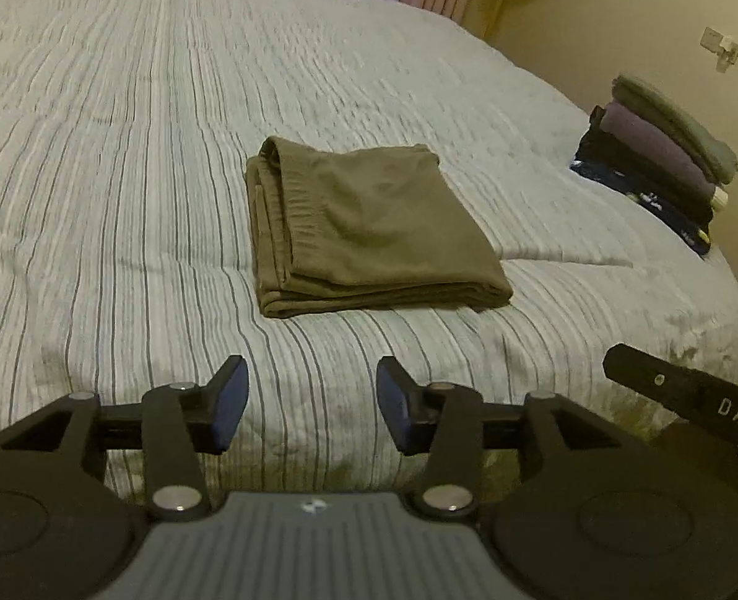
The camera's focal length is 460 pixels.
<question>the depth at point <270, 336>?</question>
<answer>0.269m</answer>
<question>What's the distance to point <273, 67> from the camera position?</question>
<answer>0.681m</answer>
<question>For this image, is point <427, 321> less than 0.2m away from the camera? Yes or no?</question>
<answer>no</answer>
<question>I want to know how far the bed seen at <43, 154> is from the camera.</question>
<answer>0.342m</answer>
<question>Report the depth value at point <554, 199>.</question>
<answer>0.601m</answer>
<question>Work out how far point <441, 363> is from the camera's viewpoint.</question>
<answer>0.301m</answer>
